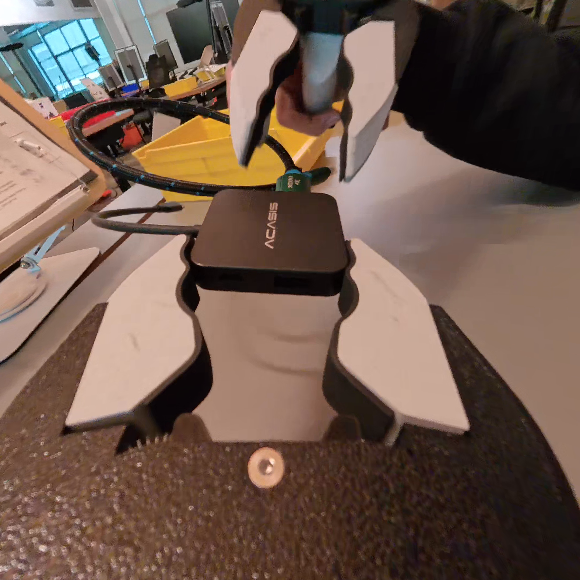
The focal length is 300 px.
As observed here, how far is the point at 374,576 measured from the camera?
0.04 metres

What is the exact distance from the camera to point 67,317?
344mm

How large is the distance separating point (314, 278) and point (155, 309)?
0.06m

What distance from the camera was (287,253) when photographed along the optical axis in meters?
0.11

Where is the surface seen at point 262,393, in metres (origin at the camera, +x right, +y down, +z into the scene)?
(-0.022, 0.073, 0.221)

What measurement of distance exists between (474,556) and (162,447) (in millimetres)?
48

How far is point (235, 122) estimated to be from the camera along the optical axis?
0.15 meters

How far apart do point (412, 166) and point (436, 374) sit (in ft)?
1.41

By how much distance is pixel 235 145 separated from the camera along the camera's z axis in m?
0.15

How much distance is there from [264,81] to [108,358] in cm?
15.5

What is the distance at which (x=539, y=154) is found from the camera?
270 mm

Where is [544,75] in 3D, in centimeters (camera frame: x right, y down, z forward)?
(19.8, -17.1, 23.6)

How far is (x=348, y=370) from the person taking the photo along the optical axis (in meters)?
0.07

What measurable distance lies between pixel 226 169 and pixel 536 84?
1.180ft

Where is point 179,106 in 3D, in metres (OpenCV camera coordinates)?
(-0.087, -0.144, 0.213)

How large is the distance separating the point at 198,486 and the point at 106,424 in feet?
0.08

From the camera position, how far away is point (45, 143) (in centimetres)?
36.0

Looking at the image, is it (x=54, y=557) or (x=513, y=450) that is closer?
(x=54, y=557)

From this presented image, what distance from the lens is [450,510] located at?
50 mm
